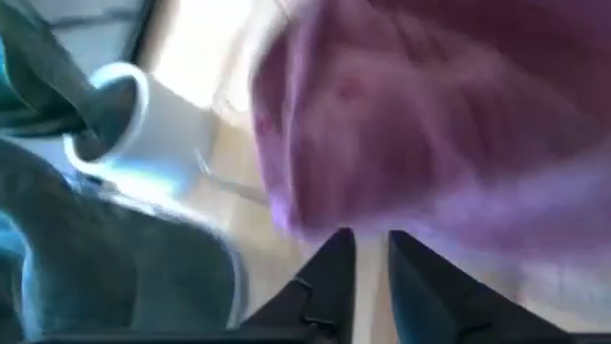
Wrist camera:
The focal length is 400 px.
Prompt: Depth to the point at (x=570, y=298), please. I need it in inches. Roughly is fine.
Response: Depth: 8 in.

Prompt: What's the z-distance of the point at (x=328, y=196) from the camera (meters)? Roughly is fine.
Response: The camera is 0.16 m from the point at (x=328, y=196).

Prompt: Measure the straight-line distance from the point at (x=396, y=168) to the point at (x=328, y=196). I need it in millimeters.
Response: Somewhere around 30 mm.

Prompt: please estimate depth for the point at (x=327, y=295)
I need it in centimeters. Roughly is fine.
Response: Around 7 cm.

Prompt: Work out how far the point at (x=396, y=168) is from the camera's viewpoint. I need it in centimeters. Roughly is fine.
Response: Close to 16 cm.

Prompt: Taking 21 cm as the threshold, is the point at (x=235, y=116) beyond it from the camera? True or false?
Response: true

